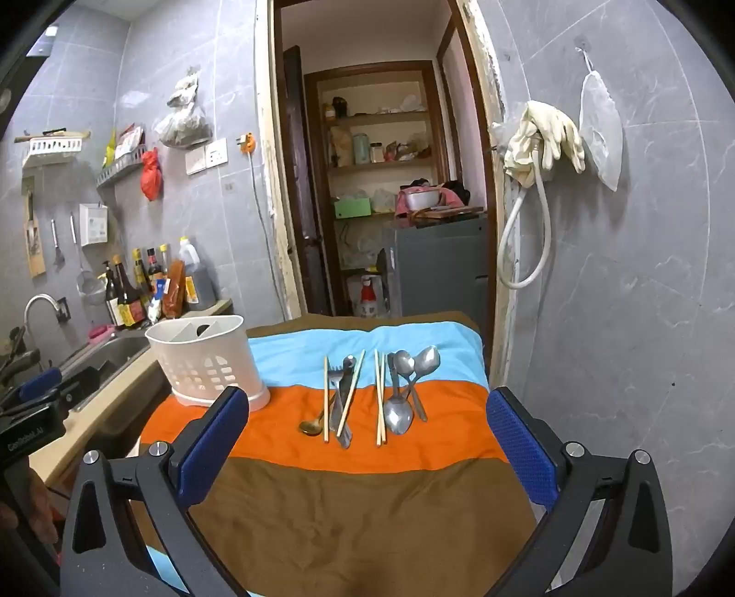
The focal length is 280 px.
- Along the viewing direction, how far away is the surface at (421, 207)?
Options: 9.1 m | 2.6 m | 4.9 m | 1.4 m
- 1.4 m
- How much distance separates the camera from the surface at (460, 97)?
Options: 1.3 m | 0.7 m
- 1.3 m
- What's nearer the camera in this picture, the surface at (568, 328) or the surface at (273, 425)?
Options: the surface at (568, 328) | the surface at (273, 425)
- the surface at (273, 425)
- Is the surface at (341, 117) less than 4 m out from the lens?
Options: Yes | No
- Yes
